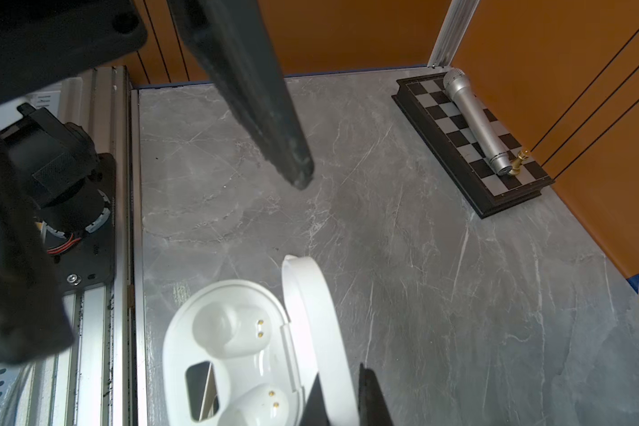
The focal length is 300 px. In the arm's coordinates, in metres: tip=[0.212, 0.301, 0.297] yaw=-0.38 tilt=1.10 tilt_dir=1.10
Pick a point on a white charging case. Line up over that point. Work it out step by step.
White charging case: pixel (229, 385)
Where the gripper would land: (348, 386)
Error right in the image ≈ -0.038 m
Error up in the image ≈ 0.000 m
Image right, in the arm's axes = (cos(yaw), sin(yaw)) = (cos(-0.38), sin(-0.38)) = (0.929, -0.371)
Image up, in the arm's axes = (-sin(yaw), cos(yaw)) = (0.371, 0.929)
Move = error right * image right + error up * image up = -0.038 * (0.929, -0.371) + 0.000 * (0.371, 0.929) = (-0.035, 0.014) m
New position = tip + move = (0.212, 0.301) + (-0.035, 0.014) = (0.177, 0.315) m
Length of the move = sqrt((-0.035)^2 + 0.014^2) = 0.038 m
Lined up before the move (within 0.02 m)? 0.038 >= 0.02, so no
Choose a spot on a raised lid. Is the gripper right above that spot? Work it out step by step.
Raised lid: pixel (312, 307)
Where the gripper would land: (348, 386)
Error right in the image ≈ -0.014 m
Error up in the image ≈ 0.015 m
Image right, in the arm's axes = (cos(yaw), sin(yaw)) = (cos(-0.38), sin(-0.38)) = (0.929, -0.371)
Image up, in the arm's axes = (-sin(yaw), cos(yaw)) = (0.371, 0.929)
Move = error right * image right + error up * image up = -0.014 * (0.929, -0.371) + 0.015 * (0.371, 0.929) = (-0.007, 0.019) m
New position = tip + move = (0.212, 0.301) + (-0.007, 0.019) = (0.205, 0.320) m
Length of the move = sqrt((-0.007)^2 + 0.019^2) = 0.02025 m
Lined up (within 0.02 m)? 0.02025 >= 0.02, so no
